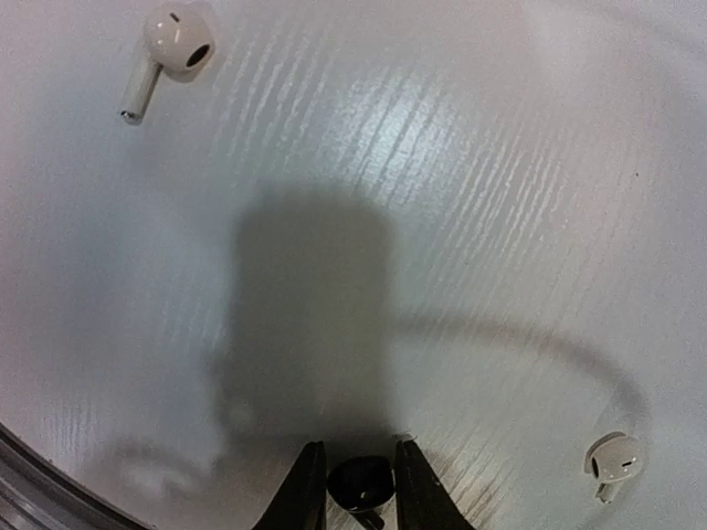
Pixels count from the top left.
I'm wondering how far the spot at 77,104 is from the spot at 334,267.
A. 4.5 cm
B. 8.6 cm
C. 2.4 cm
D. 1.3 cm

B. 8.6 cm

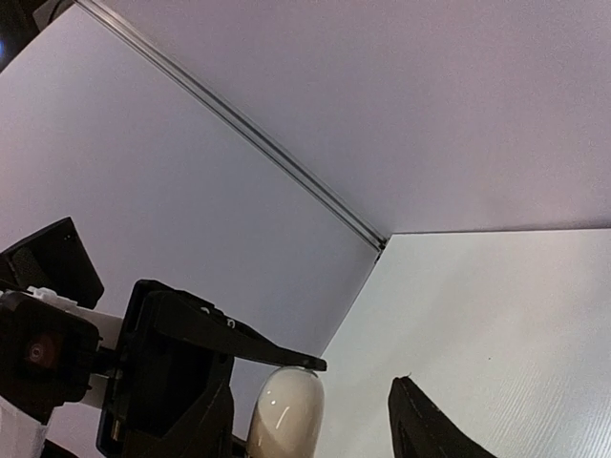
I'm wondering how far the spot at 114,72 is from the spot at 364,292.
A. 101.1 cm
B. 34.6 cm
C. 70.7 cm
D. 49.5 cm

C. 70.7 cm

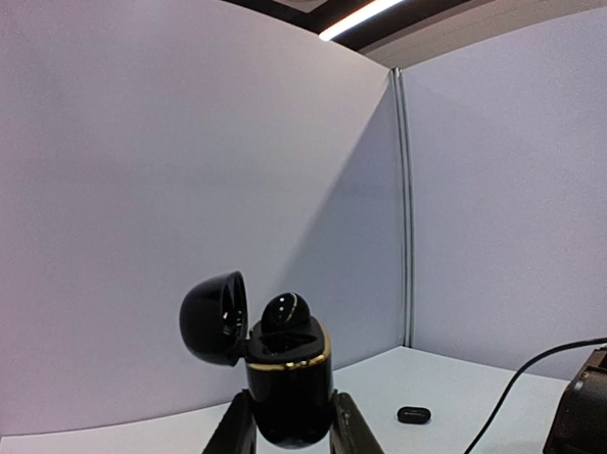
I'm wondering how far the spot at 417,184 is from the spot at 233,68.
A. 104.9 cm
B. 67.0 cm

B. 67.0 cm

